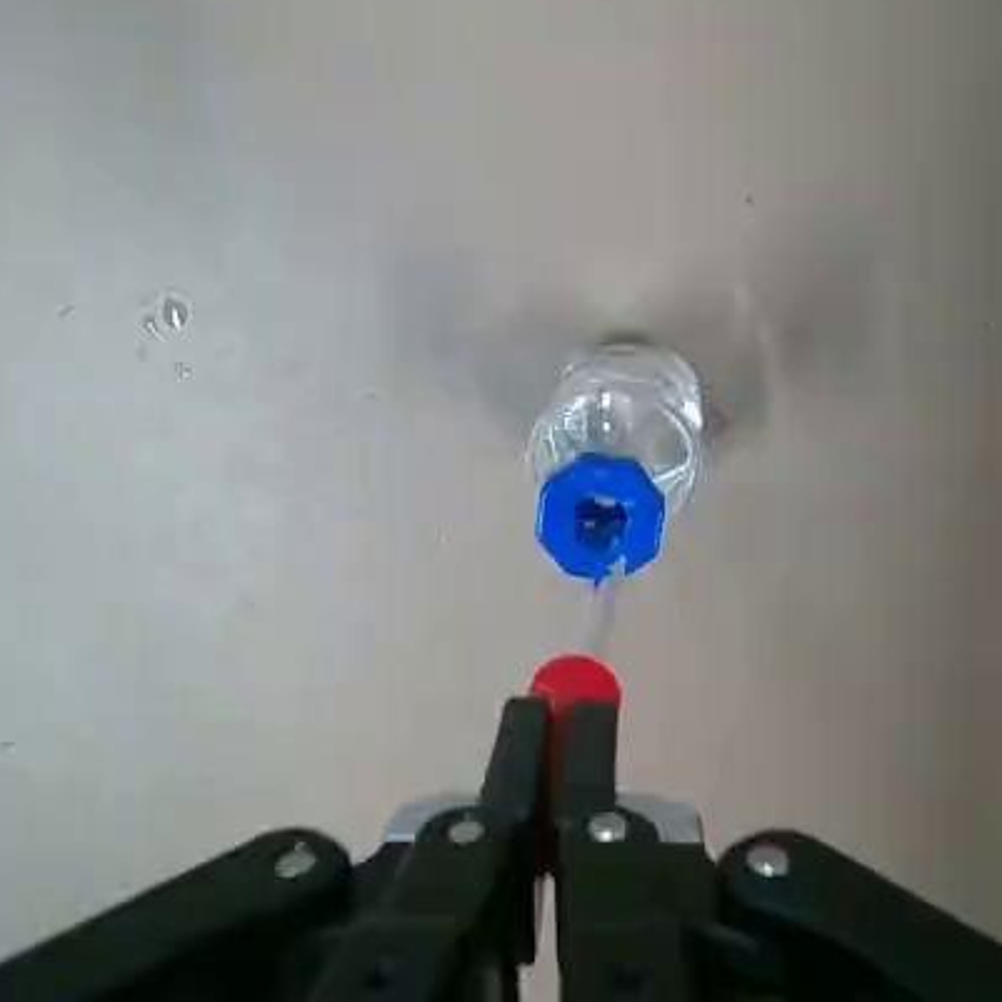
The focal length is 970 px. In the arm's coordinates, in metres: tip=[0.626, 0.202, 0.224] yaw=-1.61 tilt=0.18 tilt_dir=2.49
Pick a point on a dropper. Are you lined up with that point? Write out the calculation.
Dropper: at (578, 680)
Where the gripper would land: (628, 505)
Error right in the image ~ 0.003 m
Error up in the image ~ 0.011 m (measured in the arm's xy plane; from this camera angle, the point appears below the landing spot)
Image right, in the arm's axes = (cos(yaw), sin(yaw)) = (cos(-1.61), sin(-1.61)) = (-0.039, -0.999)
Image up, in the arm's axes = (-sin(yaw), cos(yaw)) = (0.999, -0.039)
Move = error right * image right + error up * image up = 0.003 * (-0.039, -0.999) + 0.011 * (0.999, -0.039) = (0.011, -0.003) m
New position = tip + move = (0.626, 0.202) + (0.011, -0.003) = (0.637, 0.199) m
Length of the move = sqrt(0.011**2 + (-0.003)**2) = 0.011 m
Lined up (within 0.02 m)? 0.011 < 0.02, so yes
